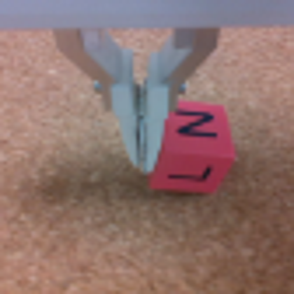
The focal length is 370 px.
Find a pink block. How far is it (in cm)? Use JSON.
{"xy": [197, 152], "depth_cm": 16.3}
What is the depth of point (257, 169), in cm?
20.4
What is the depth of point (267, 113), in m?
0.228
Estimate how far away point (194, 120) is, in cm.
17.4
